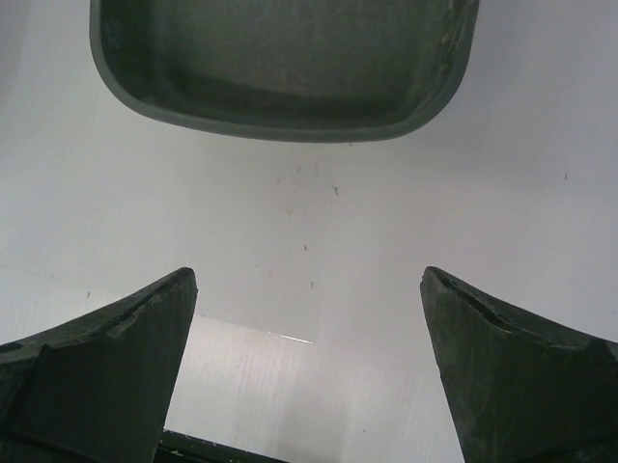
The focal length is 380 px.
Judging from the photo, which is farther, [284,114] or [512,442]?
[284,114]

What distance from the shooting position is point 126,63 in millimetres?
274

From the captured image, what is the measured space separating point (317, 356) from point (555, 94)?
0.281 m

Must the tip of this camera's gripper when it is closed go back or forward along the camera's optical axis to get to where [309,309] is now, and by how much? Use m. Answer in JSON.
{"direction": "forward", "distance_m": 0.165}

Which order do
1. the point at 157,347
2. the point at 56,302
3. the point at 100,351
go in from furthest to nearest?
the point at 56,302 > the point at 157,347 > the point at 100,351

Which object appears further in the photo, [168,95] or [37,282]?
[37,282]

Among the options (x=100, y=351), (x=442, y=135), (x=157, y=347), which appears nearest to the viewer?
(x=100, y=351)

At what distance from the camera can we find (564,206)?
0.292 meters

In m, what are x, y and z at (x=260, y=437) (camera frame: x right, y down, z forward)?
(-0.045, 0.178, 0.324)

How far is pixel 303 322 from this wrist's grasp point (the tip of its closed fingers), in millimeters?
176

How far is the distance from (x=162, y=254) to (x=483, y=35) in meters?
0.314

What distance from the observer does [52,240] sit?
0.331m

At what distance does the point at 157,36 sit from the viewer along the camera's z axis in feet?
1.004

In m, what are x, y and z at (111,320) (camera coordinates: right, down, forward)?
(-0.049, 0.022, 0.091)

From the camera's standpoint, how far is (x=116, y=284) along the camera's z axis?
1.077 feet

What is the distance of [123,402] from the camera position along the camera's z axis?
0.091 meters

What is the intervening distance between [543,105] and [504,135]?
0.119ft

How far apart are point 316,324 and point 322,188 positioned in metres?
0.113

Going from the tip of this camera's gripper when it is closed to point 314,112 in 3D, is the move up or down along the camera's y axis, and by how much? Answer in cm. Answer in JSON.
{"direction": "up", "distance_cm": 11.2}

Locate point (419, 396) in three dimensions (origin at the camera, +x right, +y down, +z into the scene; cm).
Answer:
(8.9, 13.7, 31.0)

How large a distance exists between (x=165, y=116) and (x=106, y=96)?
0.106m

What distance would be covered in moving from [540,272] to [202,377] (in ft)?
0.961

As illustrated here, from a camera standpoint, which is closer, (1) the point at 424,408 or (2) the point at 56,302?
(1) the point at 424,408

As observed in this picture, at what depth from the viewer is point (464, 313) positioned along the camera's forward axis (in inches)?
4.22

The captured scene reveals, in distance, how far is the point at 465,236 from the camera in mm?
300

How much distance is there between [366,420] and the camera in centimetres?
31.5

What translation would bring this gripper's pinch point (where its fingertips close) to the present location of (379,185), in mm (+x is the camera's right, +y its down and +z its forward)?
(56, -54, 154)
